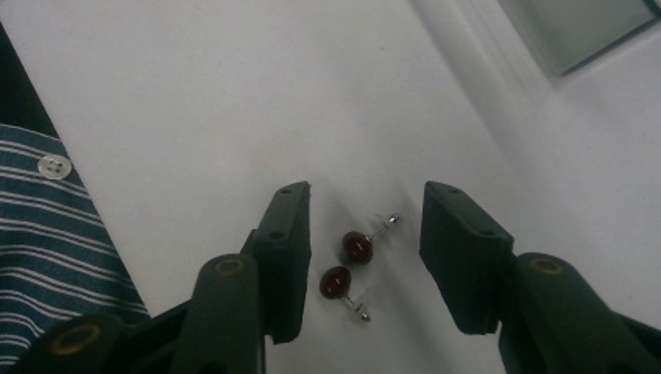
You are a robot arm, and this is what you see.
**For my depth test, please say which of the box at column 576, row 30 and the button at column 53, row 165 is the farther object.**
the button

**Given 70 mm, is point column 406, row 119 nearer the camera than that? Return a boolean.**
false

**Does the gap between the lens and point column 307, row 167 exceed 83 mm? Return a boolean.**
true

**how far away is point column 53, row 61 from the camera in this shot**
123 mm

